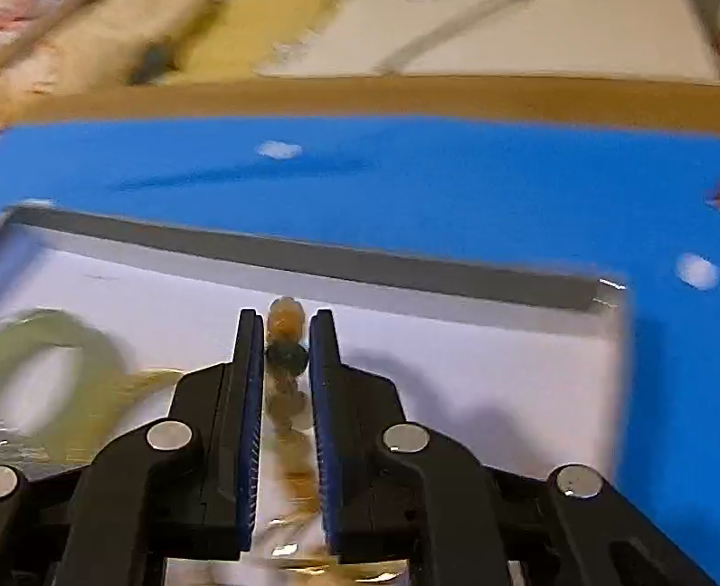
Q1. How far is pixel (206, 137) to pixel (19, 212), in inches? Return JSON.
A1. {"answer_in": 5}

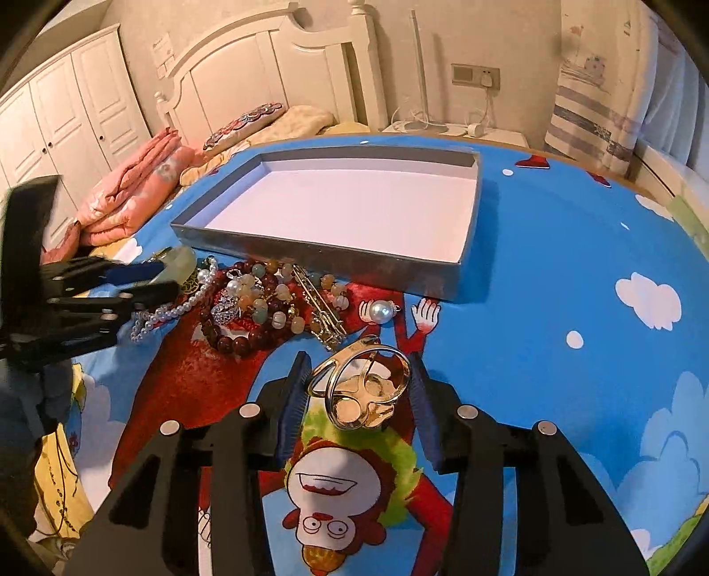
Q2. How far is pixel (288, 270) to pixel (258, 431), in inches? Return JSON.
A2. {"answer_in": 5}

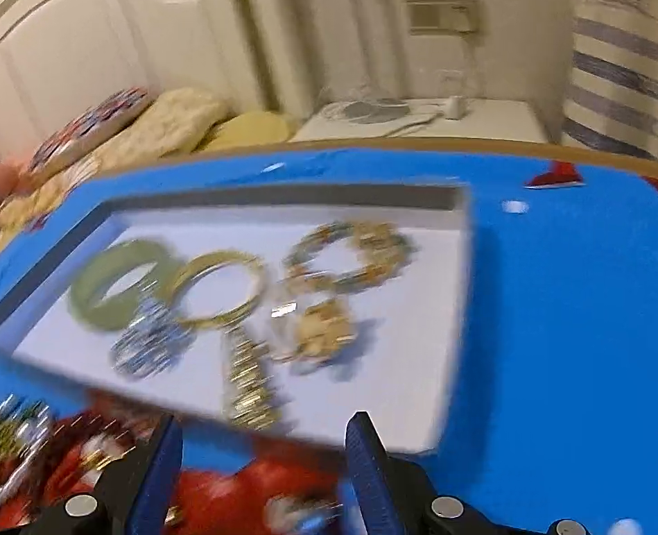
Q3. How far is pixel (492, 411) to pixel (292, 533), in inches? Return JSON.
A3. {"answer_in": 4}

